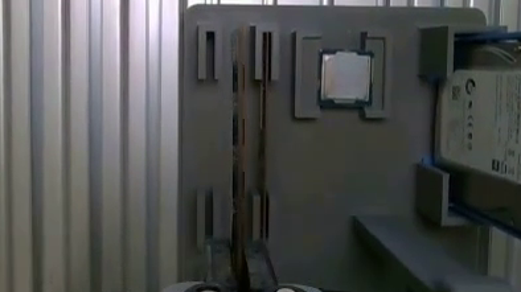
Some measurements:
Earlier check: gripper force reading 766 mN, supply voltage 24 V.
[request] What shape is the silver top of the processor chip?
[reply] It is roughly square.
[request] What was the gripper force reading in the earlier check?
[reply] 766 mN
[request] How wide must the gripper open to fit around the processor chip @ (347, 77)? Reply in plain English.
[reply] About 34 millimeters across.
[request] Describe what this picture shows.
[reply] A grey plate with holders carries computer parts, including a processor chip and a hard drive, in front of a ridged, light-coloured panel.
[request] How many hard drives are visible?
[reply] There is one hard drive visible.
